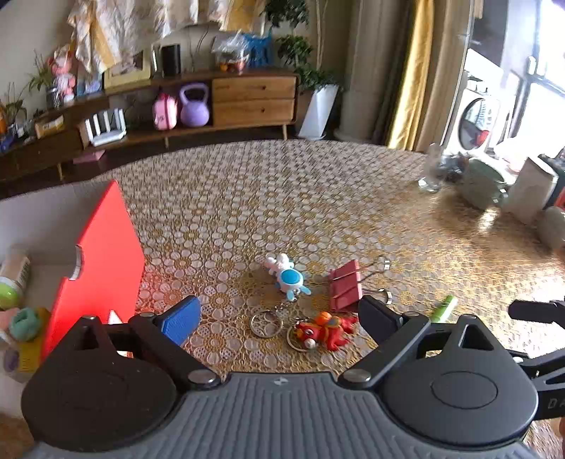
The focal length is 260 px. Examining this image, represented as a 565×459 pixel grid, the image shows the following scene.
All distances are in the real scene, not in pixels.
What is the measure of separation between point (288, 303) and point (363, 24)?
1768 millimetres

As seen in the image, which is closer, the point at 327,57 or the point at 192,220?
the point at 192,220

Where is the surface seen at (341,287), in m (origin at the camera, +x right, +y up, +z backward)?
(0.061, -0.051, -0.253)

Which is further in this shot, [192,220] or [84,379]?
[192,220]

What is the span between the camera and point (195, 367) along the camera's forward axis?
64 millimetres

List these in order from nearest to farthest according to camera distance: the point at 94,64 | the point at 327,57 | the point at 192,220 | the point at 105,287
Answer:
1. the point at 105,287
2. the point at 192,220
3. the point at 94,64
4. the point at 327,57

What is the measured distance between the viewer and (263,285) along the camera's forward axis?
0.874 ft

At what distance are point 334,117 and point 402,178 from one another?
159.3cm

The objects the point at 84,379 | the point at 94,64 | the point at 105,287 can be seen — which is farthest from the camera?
the point at 94,64

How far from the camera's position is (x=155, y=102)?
1.285 m

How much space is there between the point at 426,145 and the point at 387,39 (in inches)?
30.37

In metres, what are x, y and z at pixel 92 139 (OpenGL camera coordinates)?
(-1.180, 0.603, -1.280)

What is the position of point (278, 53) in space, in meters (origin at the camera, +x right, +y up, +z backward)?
(-0.006, 1.209, -1.456)

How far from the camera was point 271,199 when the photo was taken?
377mm

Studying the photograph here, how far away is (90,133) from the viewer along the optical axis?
49.49 inches

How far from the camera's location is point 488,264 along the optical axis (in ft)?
0.988

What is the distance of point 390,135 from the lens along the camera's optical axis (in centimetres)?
150.4

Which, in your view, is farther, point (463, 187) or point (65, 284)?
point (463, 187)

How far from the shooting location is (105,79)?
3.984 ft

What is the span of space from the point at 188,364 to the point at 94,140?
178.5 cm

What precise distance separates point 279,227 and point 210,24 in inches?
66.36

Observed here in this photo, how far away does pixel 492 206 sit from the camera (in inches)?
16.68

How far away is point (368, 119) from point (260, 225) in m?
1.628
